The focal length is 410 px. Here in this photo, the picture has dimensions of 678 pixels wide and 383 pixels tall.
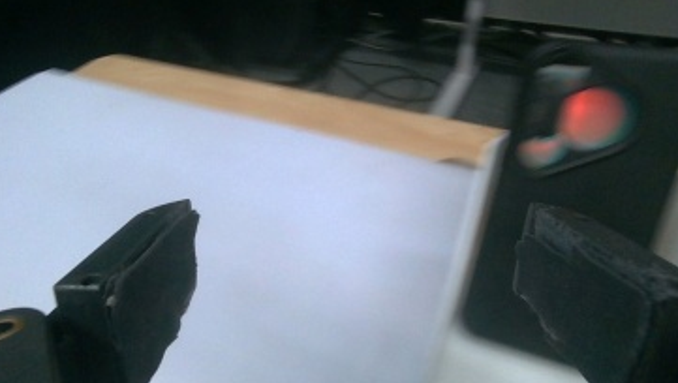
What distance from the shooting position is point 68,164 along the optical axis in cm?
38.2

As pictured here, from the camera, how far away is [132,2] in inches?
53.80

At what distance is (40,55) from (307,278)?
1286 millimetres

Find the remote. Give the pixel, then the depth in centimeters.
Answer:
[596,166], 20.6 centimeters

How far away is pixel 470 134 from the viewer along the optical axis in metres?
0.42

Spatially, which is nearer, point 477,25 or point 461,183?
point 461,183

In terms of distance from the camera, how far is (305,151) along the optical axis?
1.260ft

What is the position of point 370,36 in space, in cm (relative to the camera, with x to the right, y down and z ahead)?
(15.4, -76.3, 204.0)

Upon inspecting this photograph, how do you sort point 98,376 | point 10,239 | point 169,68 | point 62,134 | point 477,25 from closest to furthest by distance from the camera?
point 98,376 → point 10,239 → point 62,134 → point 169,68 → point 477,25

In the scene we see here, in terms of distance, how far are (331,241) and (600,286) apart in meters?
0.24

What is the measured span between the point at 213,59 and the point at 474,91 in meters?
1.02

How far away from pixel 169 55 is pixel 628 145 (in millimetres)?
1576

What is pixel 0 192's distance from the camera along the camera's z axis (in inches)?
13.96

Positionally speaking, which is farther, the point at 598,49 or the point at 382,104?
the point at 382,104

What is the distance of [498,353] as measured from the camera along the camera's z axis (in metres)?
0.24

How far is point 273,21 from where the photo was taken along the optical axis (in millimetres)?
1502

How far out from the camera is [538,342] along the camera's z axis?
22.9 cm

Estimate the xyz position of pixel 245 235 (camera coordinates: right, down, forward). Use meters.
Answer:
(-0.072, 0.034, 0.310)
